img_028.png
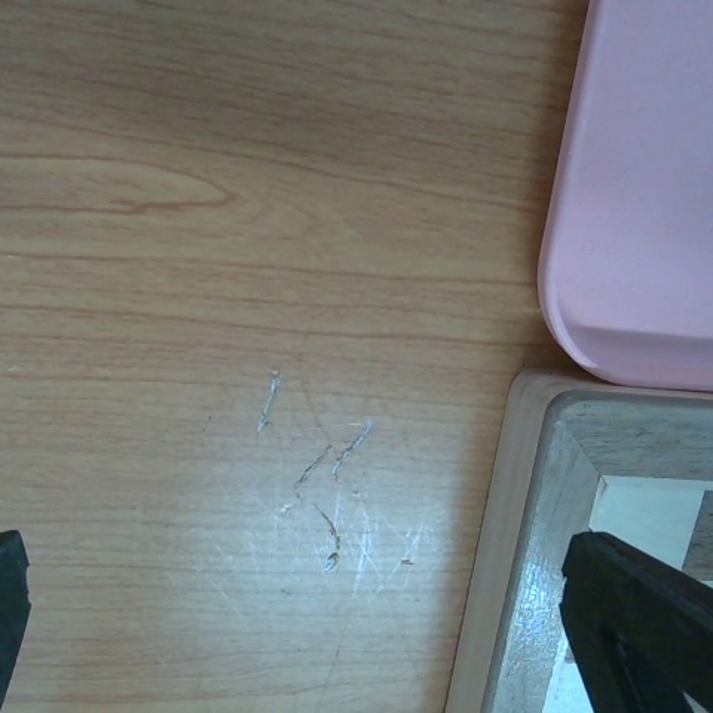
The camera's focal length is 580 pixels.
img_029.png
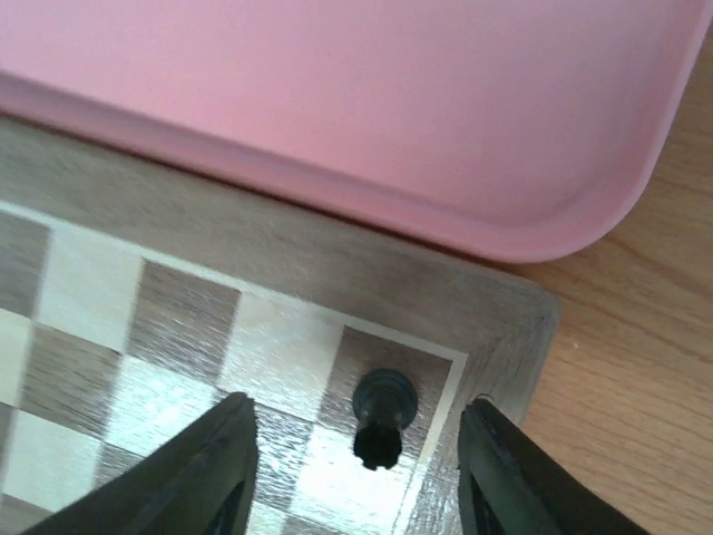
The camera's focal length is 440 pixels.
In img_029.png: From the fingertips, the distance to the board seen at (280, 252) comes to 5 centimeters.
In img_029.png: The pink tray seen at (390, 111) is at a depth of 13 centimeters.
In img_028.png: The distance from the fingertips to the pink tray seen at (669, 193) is 15 centimeters.
